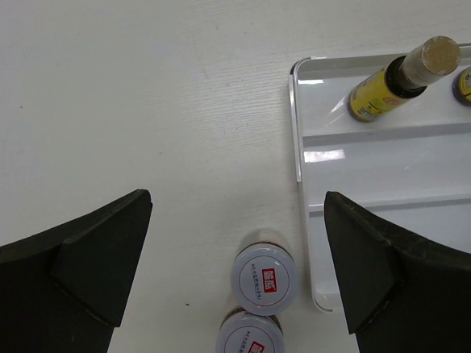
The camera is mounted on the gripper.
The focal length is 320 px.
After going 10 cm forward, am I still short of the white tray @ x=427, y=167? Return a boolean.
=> True
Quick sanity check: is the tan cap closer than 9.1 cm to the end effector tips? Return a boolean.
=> False
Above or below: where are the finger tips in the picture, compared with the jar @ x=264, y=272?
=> Above
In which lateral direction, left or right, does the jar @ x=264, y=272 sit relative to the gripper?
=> Right
